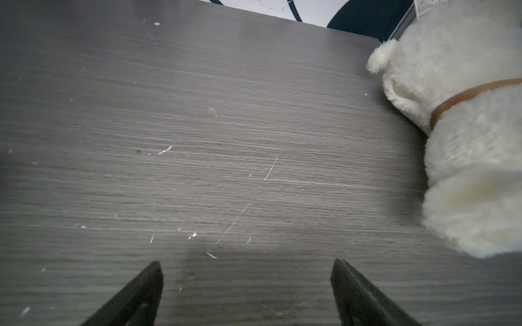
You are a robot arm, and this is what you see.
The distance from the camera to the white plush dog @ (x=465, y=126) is 13.9 centimeters.
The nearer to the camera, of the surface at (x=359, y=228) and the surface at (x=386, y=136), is the surface at (x=359, y=228).
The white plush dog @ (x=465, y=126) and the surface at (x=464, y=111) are 1.5 centimeters apart.
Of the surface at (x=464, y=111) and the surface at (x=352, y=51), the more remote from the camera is the surface at (x=352, y=51).
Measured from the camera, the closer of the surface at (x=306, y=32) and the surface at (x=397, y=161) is the surface at (x=397, y=161).
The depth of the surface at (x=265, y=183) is 15.5 centimeters.
